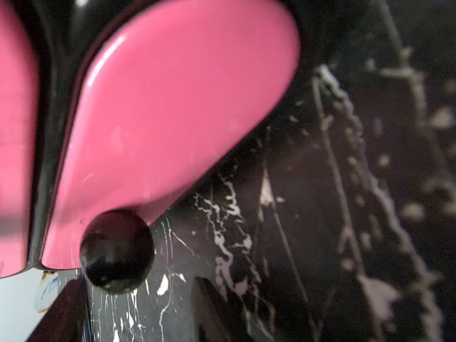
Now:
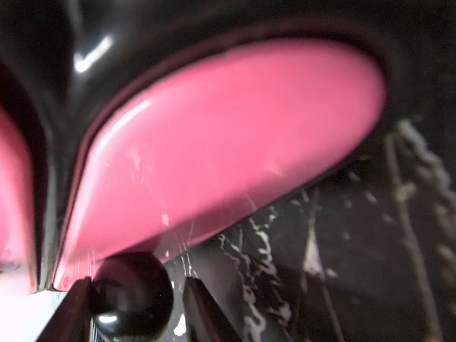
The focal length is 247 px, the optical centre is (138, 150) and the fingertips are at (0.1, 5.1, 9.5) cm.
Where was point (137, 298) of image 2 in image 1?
[121, 247]
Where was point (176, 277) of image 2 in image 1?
[158, 242]
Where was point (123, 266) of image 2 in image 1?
[109, 219]
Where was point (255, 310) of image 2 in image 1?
[224, 249]
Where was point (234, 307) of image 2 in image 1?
[207, 253]
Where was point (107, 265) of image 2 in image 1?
[94, 222]
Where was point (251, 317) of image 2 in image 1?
[221, 256]
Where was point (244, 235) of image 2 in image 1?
[214, 189]
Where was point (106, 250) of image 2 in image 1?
[94, 210]
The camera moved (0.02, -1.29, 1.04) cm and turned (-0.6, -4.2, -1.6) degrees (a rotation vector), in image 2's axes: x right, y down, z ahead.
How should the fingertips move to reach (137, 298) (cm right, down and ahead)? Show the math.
Match in image 1: (121, 247)
Lens distortion: small
With the camera's turn undone = (121, 247) rotated by (0.6, 4.2, 1.6) degrees = (137, 244)
Shift in y = 244 - 298 = -54 px
Pixels from centre = 244 - 150 = 94 px
Depth = (focal length * move down - pixels from centre * move ahead) / shift = (247 * (-1.29) - 94 * 1.04) / (-54) = (-318.63 - 97.76) / (-54) = -416.39 / (-54) = 7.7 cm
Right of the camera ≈ 0.0 cm
Down from the camera ≈ 4.3 cm
From the fingertips = (right, down, depth) - fingertips = (0.0, 4.3, 7.7) - (0.1, 5.1, 9.5) = (-0.1, -0.8, -1.8) cm
Between the fingers? maybe
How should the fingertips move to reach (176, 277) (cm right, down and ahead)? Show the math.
Match in image 1: (158, 242)
Lens distortion: small
With the camera's turn undone = (158, 242) rotated by (0.6, 4.2, 1.6) degrees = (174, 241)
Shift in y = 241 - 277 = -36 px
Pixels from centre = 241 - 150 = 91 px
Depth = (focal length * move down - pixels from centre * move ahead) / shift = (247 * (-1.29) - 91 * 1.04) / (-36) = (-318.63 - 94.64) / (-36) = -413.27 / (-36) = 11.5 cm
Right of the camera ≈ 1.8 cm
Down from the camera ≈ 5.5 cm
From the fingertips = (right, down, depth) - fingertips = (1.8, 5.5, 11.5) - (0.1, 5.1, 9.5) = (1.7, 0.4, 2.0) cm
Between the fingers? no
